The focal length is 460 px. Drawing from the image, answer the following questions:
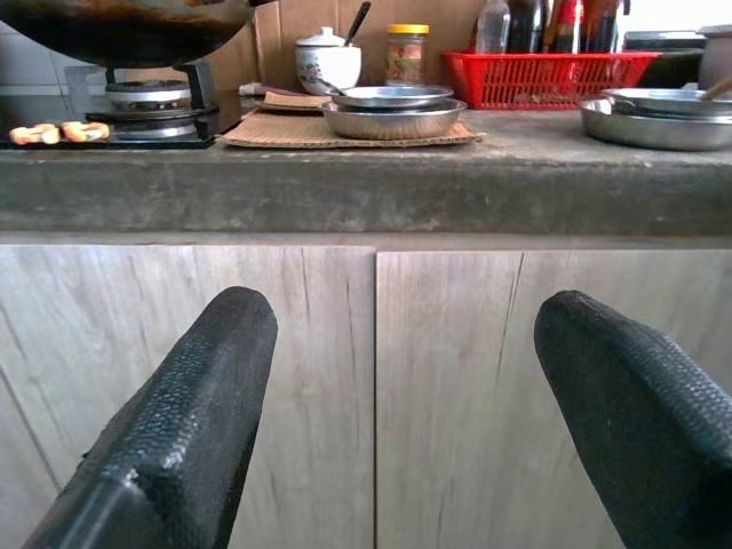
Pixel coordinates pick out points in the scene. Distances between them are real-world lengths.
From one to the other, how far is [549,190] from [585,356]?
39.3 centimetres

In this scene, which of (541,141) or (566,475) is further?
(566,475)

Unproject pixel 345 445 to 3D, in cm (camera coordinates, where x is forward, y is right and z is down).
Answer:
(61.4, -2.6, 23.3)

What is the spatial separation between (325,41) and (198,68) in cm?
25.0

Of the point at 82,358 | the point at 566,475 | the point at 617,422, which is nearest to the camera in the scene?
the point at 617,422

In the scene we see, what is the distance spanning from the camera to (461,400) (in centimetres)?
57.1

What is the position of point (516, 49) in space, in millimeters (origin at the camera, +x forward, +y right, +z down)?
(731, 238, -347)

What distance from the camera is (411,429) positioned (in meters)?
0.595

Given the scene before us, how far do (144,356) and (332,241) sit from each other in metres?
0.273

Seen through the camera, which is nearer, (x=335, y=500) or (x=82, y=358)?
(x=82, y=358)

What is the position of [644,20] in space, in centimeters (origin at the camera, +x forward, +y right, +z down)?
(87.7, 52.8, -47.2)

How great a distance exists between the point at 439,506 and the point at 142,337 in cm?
47.1

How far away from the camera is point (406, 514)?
0.682 m

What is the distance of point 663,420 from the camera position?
64mm

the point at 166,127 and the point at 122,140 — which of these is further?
the point at 166,127

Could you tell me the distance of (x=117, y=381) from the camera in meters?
0.569

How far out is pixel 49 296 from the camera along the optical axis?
512mm

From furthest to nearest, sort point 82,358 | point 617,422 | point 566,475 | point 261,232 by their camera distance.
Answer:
point 566,475, point 82,358, point 261,232, point 617,422

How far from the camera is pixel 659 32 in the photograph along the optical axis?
2.900 feet

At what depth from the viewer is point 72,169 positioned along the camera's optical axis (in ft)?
1.444

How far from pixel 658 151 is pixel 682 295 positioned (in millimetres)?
156

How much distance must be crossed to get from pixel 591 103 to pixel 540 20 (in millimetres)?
235

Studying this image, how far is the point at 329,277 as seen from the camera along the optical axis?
492mm
